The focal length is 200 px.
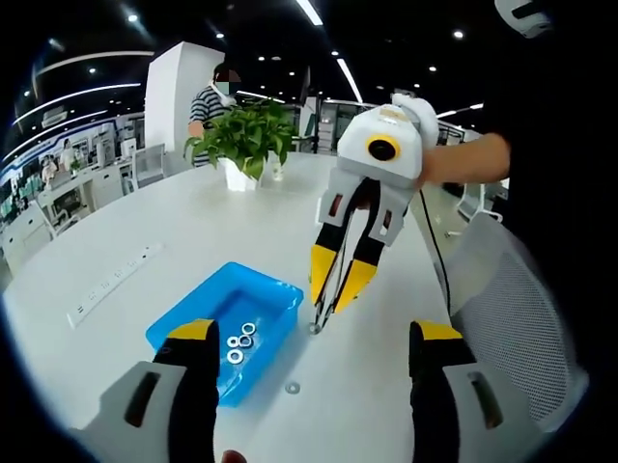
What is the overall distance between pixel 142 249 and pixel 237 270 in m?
0.287

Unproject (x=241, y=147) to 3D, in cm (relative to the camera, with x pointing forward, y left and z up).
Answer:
(57.8, 22.4, 26.8)

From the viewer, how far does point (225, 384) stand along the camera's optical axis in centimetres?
15.9

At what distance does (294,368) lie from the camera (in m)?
0.194

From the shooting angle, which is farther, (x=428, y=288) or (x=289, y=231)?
(x=289, y=231)

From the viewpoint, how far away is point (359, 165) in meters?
0.174

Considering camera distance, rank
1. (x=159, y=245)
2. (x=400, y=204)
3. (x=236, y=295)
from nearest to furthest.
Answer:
(x=400, y=204) → (x=236, y=295) → (x=159, y=245)

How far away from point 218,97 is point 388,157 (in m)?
1.502

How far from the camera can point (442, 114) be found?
4236 millimetres

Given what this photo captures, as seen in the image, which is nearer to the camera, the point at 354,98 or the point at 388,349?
the point at 388,349

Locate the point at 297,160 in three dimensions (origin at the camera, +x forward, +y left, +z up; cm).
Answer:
(137.4, 10.4, 50.1)

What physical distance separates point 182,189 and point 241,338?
0.735 m

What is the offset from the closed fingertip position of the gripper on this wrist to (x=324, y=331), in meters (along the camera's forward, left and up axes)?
(0.131, -0.013, -0.073)

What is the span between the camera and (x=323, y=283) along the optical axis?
6.26 inches

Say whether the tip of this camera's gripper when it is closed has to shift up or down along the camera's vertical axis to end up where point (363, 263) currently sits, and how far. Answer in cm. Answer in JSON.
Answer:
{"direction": "up", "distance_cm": 3.3}

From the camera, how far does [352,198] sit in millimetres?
188

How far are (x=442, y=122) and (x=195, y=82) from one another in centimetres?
609.9

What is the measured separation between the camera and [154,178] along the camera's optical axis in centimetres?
179.6

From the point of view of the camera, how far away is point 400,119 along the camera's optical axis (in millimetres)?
132

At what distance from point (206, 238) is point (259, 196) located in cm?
30.0

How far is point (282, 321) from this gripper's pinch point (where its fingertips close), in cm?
10.7

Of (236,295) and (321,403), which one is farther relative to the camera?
(236,295)

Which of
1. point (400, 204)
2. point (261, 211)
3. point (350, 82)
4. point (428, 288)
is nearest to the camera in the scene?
point (400, 204)

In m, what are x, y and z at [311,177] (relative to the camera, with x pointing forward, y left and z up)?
(0.947, 0.006, 0.255)

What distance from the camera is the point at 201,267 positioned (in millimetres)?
328

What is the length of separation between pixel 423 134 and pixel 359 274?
13.3 cm

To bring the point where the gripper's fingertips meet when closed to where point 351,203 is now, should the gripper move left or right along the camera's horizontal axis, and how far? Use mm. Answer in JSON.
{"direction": "right", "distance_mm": 34}
